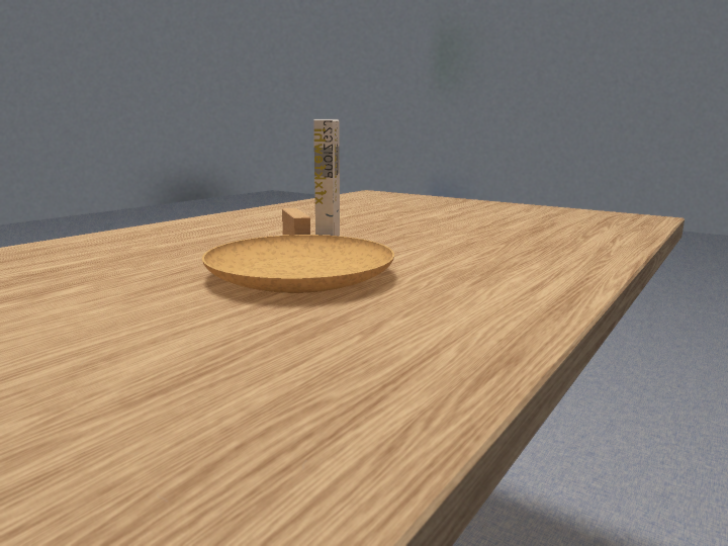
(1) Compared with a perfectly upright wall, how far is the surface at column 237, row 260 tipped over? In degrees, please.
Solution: 63 deg
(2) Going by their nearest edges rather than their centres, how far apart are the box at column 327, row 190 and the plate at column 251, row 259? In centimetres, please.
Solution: 0.7 centimeters
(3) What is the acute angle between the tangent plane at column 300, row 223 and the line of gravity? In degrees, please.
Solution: 0 deg
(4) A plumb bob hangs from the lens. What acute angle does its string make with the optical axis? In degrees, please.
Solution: 75 deg
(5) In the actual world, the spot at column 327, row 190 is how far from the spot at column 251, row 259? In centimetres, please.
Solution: 10.1 centimeters
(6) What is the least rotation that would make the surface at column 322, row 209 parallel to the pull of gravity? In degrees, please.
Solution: 0 deg
